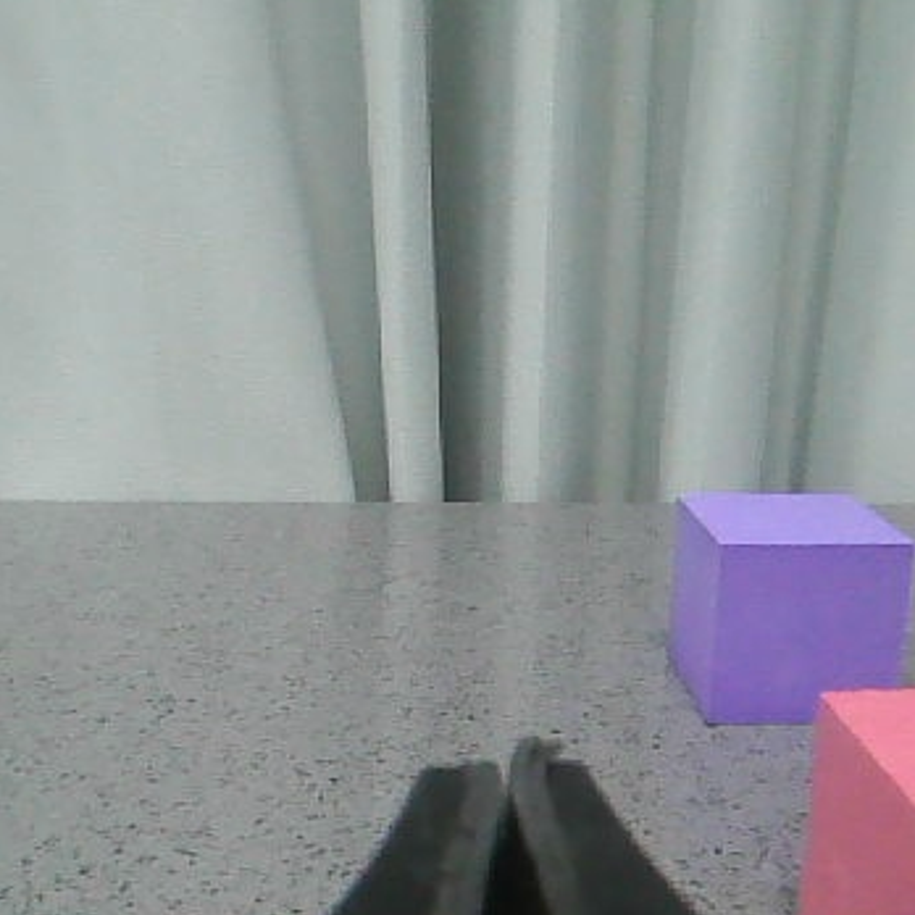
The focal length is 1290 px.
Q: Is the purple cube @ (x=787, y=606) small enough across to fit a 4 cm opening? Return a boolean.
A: False
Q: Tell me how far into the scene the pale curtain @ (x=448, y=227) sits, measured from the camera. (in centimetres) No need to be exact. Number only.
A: 65
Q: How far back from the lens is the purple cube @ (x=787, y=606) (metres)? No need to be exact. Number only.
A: 0.40
